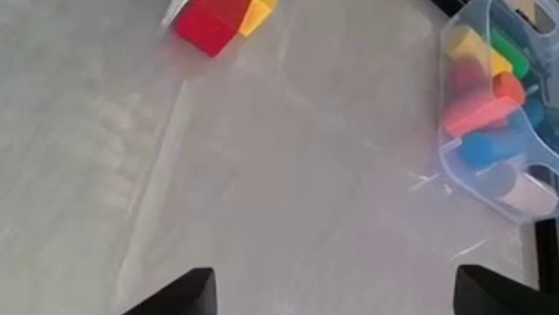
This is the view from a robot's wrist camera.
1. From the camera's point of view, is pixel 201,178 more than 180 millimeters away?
Yes
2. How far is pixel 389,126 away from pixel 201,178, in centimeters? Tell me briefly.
The distance separating pixel 389,126 and pixel 201,178 is roughly 17.9 centimeters.
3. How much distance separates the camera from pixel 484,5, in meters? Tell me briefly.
The distance between the lens and pixel 484,5 is 0.478 meters.
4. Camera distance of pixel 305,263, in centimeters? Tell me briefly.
Pixel 305,263 has a depth from the camera of 31.4 centimeters.
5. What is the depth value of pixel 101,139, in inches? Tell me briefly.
The z-distance from the camera to pixel 101,139 is 10.6 inches.
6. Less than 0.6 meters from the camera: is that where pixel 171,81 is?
Yes
